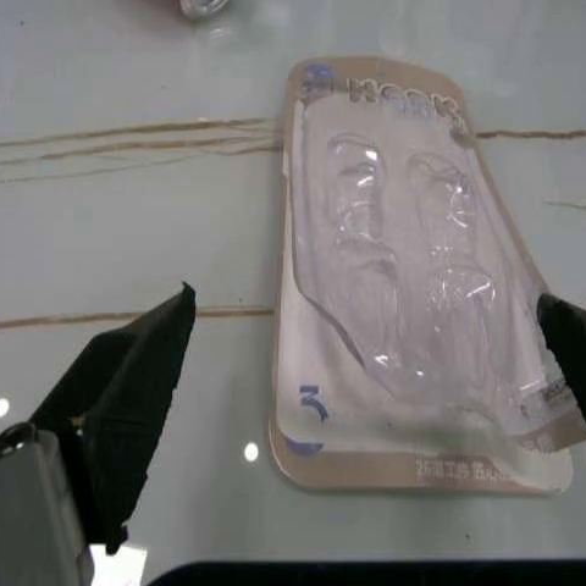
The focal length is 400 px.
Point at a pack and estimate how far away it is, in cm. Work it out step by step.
Pixel: (408, 267)
Edges: (428, 490), (438, 75)
Size in the image = sqrt((438 - 428)**2 + (490 - 75)**2) = 415 px
Real size ~ 19.4 cm
Distance = focal length * real size / size in the image = 400 * 19.4 / 415 = 18.7 cm
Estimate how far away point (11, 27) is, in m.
0.225
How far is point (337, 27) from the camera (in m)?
0.261
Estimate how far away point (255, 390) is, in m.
0.138
